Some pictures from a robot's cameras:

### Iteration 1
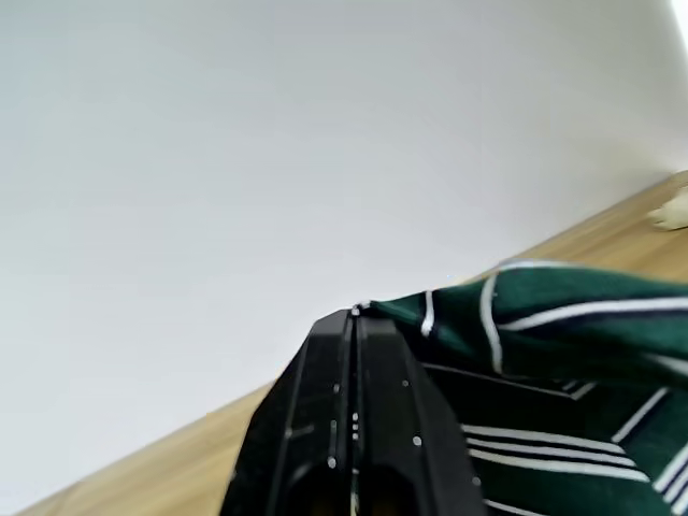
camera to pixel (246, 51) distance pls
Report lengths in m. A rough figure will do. 0.46
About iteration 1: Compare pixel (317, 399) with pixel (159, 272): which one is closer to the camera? pixel (317, 399)

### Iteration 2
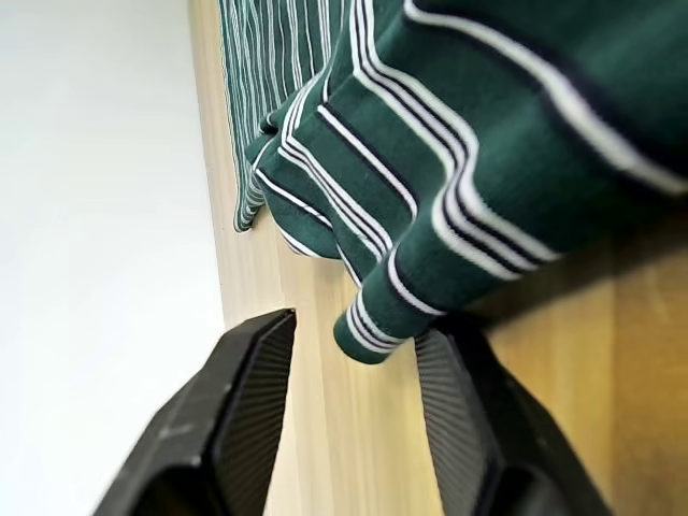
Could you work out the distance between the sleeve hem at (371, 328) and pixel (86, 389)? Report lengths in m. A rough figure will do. 0.62

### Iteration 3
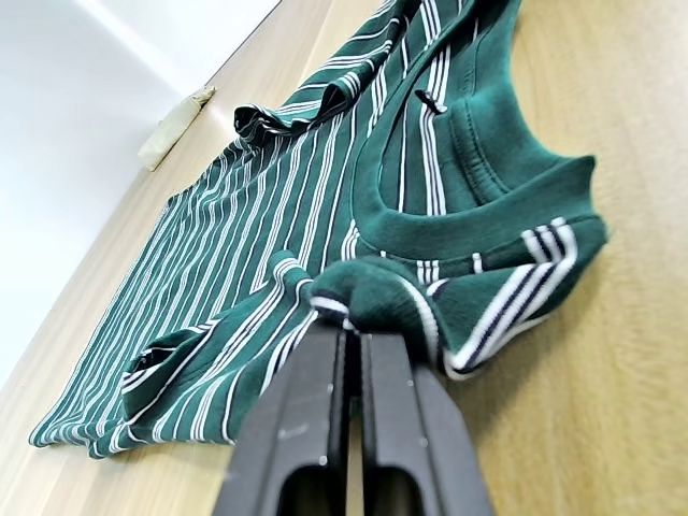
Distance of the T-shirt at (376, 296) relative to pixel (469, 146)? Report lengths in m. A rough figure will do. 0.09
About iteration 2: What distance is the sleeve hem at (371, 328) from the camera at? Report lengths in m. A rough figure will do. 0.08
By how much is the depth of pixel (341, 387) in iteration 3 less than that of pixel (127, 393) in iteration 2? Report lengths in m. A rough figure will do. 0.48

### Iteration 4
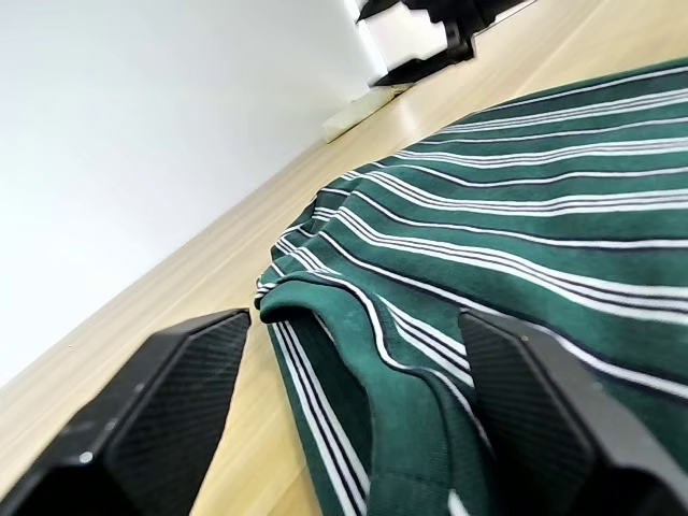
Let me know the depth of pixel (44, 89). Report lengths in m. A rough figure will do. 0.50
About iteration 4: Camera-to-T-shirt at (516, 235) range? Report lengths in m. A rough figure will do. 0.15
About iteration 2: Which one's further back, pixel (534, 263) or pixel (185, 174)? pixel (185, 174)
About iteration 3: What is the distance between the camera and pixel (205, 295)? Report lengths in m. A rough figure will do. 0.25
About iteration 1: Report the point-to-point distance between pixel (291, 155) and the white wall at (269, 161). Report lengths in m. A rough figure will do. 0.03
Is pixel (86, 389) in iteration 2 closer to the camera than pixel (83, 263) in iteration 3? Yes
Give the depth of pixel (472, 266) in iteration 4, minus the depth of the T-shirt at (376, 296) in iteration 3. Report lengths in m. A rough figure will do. 0.05
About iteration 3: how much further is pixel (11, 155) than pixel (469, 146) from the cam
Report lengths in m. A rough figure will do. 0.49
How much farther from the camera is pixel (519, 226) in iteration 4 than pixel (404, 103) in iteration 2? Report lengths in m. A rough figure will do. 0.08
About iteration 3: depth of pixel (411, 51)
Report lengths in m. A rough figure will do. 0.22
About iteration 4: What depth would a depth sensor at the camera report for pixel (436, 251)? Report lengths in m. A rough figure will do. 0.15
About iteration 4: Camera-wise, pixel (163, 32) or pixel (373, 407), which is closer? pixel (373, 407)
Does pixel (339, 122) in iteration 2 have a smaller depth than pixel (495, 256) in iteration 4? Yes
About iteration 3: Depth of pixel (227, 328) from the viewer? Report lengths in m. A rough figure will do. 0.19
